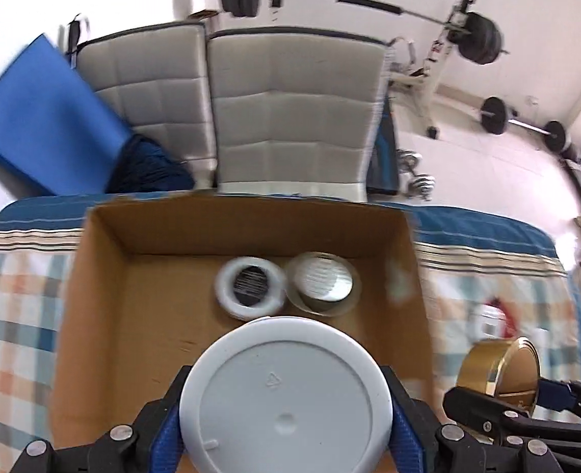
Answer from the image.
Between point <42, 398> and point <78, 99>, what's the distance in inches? ~27.1 inches
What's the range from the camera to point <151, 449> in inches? ~2.4 inches
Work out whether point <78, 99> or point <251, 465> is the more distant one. point <78, 99>
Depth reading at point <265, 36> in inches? ~21.8 inches
